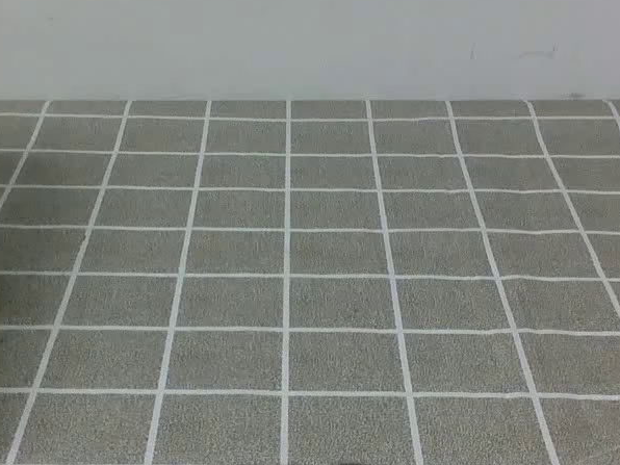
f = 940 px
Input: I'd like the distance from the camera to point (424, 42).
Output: 56.9 cm
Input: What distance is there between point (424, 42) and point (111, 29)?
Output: 18.4 cm
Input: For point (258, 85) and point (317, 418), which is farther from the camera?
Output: Point (258, 85)
